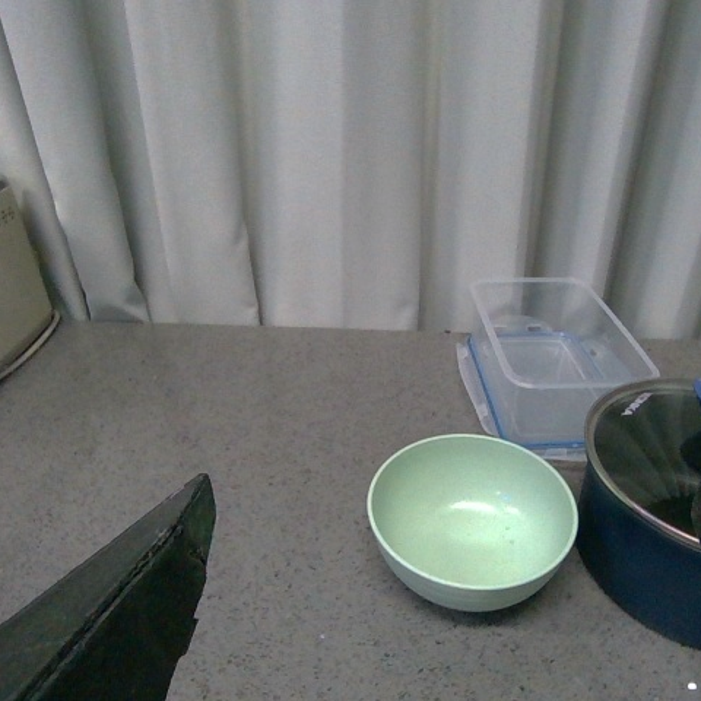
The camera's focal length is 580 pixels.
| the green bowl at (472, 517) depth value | 0.440 m |
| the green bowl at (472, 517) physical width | 0.136 m |
